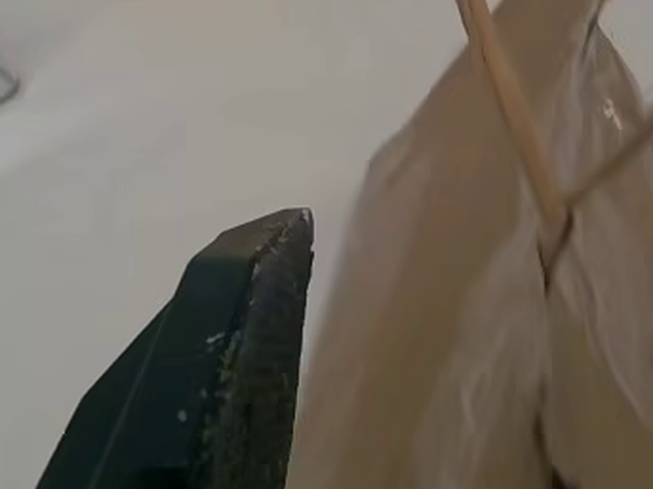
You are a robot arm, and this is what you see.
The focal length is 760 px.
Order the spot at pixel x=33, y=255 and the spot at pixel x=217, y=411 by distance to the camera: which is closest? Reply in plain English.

The spot at pixel x=217, y=411 is nearer.

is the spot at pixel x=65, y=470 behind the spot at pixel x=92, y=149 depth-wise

No.

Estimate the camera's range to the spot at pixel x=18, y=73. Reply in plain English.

Its depth is about 0.380 m.

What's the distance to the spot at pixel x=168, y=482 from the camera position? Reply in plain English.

I'd say 0.063 m.

